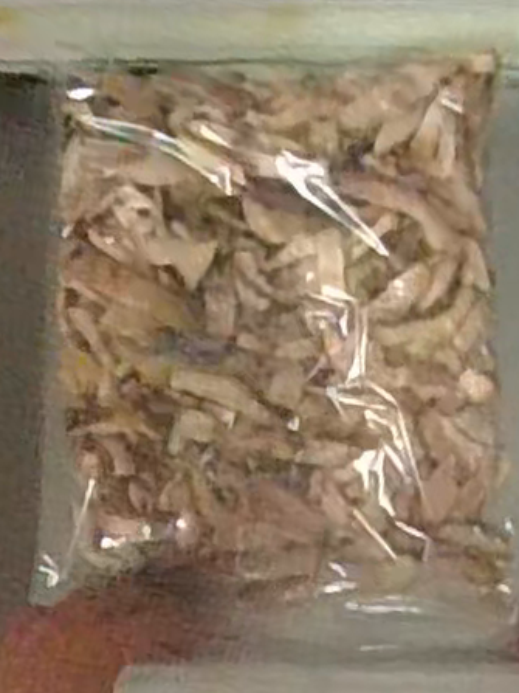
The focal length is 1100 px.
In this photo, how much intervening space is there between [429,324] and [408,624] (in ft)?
0.551

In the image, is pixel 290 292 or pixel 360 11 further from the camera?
pixel 360 11

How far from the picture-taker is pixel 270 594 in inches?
24.16

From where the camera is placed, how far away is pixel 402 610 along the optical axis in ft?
2.013

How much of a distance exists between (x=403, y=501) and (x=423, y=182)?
0.171 meters

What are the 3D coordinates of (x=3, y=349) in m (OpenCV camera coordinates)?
(-0.159, 0.003, 0.689)

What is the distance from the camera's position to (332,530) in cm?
61.5

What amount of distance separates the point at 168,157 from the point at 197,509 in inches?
7.50

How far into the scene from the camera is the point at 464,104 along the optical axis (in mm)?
627

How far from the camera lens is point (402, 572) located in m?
0.607

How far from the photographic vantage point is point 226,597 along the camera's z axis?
0.607 meters

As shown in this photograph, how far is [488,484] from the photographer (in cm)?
61.8

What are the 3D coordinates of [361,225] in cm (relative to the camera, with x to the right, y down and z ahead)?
(5.4, -6.2, 59.8)

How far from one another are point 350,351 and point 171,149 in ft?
0.478

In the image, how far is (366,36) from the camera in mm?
648

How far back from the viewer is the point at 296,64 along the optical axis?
635 millimetres

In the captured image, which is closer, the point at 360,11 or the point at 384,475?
the point at 384,475

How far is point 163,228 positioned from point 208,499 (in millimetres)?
149

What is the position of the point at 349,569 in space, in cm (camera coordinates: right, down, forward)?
(5.1, 12.6, 61.5)

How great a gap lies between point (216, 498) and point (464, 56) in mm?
276

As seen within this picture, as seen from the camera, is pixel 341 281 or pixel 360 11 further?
pixel 360 11
